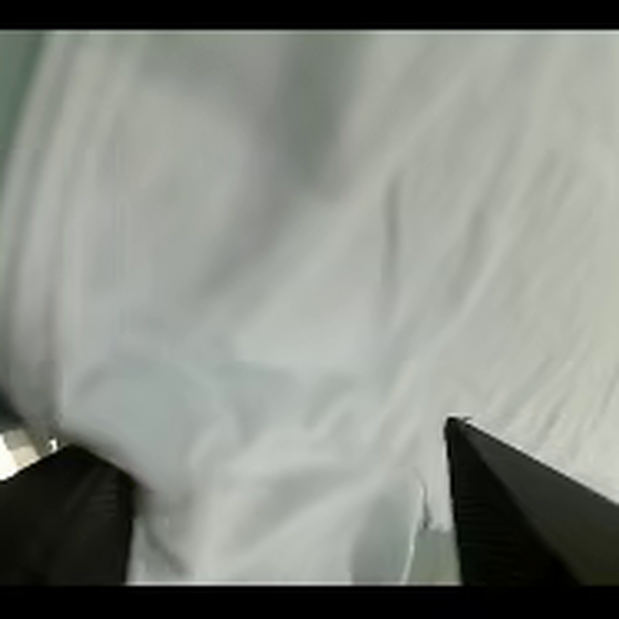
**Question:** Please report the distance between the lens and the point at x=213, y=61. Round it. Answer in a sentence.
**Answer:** I'd estimate 15 cm.

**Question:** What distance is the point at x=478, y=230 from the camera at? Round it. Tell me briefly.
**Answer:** Around 24 cm.

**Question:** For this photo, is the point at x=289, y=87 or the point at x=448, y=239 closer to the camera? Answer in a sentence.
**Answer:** The point at x=289, y=87 is closer to the camera.

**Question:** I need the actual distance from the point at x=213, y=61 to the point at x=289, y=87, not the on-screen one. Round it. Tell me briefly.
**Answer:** About 2 cm.

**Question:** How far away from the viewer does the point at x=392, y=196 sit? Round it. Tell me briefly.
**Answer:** Approximately 20 cm.

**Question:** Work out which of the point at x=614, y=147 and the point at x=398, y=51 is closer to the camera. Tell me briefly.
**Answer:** Looks like the point at x=398, y=51.

